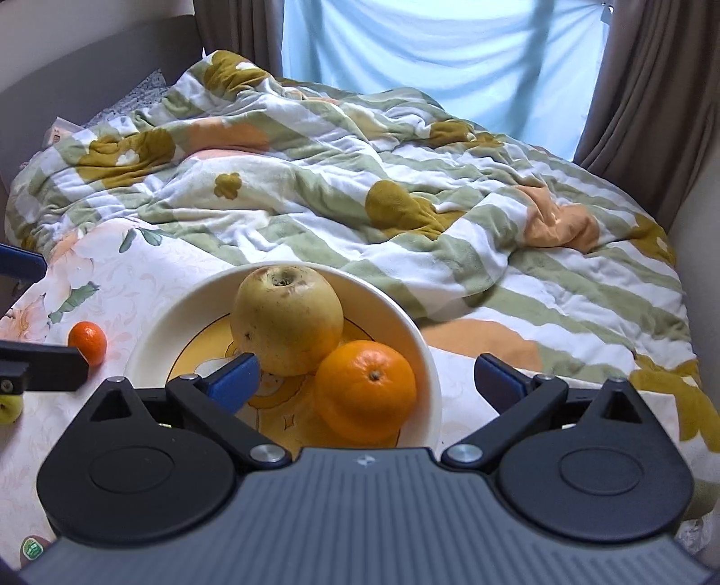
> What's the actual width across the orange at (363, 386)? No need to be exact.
roughly 56 mm
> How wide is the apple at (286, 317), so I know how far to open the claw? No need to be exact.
roughly 69 mm
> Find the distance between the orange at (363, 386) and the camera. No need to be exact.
roughly 165 mm
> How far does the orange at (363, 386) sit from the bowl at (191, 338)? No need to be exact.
roughly 139 mm
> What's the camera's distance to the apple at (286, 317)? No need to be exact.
roughly 182 mm
